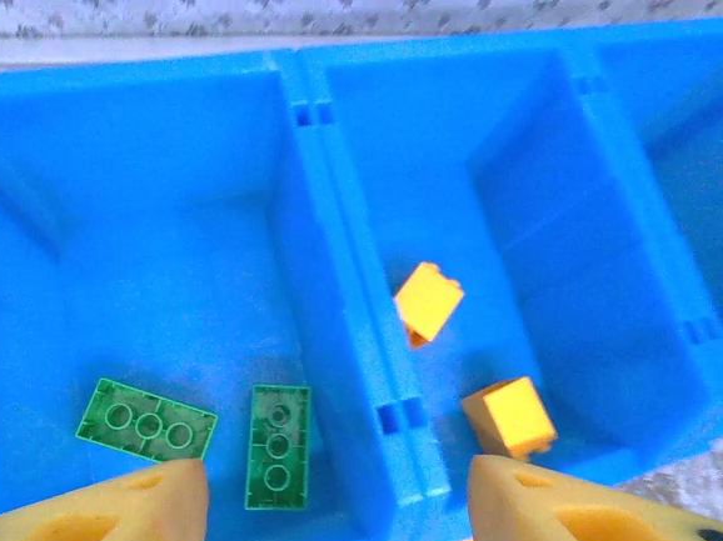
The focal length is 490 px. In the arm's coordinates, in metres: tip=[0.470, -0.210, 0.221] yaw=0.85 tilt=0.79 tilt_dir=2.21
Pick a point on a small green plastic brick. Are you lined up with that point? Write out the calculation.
Small green plastic brick: pixel (140, 424)
Spot straight below the gripper: (268, 472)
Gap right in the image ≈ -0.068 m
Gap up in the image ≈ 0.024 m
Image right, in the arm's axes = (cos(yaw), sin(yaw)) = (cos(0.85), sin(0.85)) = (0.660, 0.751)
Image up, in the arm's axes = (-sin(yaw), cos(yaw)) = (-0.751, 0.660)
Move = gap right * image right + gap up * image up = -0.068 * (0.660, 0.751) + 0.024 * (-0.751, 0.660) = (-0.063, -0.035) m
Goal = tip + move = (0.470, -0.210) + (-0.063, -0.035) = (0.407, -0.245) m
Length of the move = sqrt((-0.063)^2 + (-0.035)^2) = 0.072 m
Lined up (within 0.02 m)? 0.072 >= 0.02, so no
